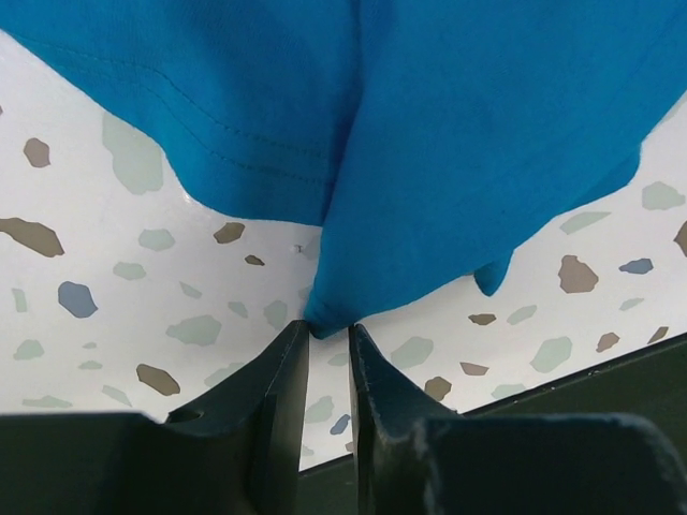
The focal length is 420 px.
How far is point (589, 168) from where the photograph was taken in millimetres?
103

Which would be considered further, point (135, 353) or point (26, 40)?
point (135, 353)

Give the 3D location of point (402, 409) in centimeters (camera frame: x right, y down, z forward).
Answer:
(0.9, 2.7, 7.5)

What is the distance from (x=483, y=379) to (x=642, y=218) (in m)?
0.085

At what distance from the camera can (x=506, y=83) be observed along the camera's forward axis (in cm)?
8.9

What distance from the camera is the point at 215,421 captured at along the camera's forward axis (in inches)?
2.65

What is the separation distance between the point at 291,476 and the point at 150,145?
91mm

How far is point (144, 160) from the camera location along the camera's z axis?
114mm

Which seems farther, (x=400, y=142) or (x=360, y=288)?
(x=360, y=288)

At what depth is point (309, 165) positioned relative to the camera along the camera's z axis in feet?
0.322

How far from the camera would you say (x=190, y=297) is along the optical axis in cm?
14.2

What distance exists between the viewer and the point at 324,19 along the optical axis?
8.5cm

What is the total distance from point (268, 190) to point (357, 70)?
0.033m

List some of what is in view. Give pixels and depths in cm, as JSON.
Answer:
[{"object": "blue t-shirt", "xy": [483, 129], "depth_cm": 9.4}]

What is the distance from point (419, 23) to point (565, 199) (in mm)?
57

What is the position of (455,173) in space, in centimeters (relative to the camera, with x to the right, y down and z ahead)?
(2.5, -2.1, 9.9)

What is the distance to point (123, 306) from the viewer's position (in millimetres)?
143
